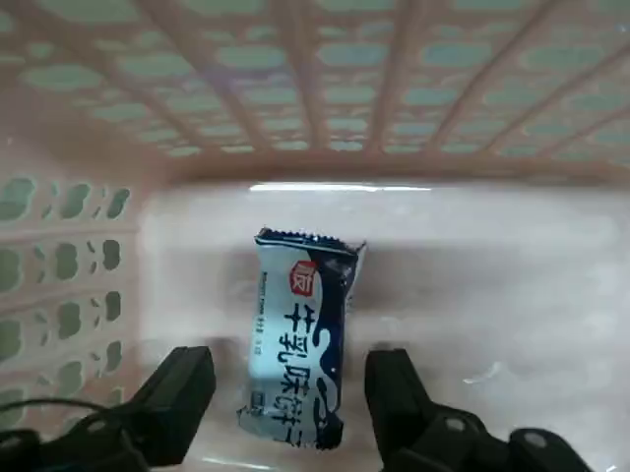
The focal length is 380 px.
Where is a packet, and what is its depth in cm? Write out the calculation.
Position in the image: (301, 333)
Endpoints: (285, 441), (311, 234)
Size in the image = √((311 - 285)² + (441 - 234)²) = 209 px
Actual size ≈ 8.8 cm
Depth = focal length · actual size / size in the image = 380 · 8.8 / 209 = 16.0 cm
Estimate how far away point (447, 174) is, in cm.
16.8
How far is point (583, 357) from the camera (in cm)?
17.3
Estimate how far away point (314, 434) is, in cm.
15.8
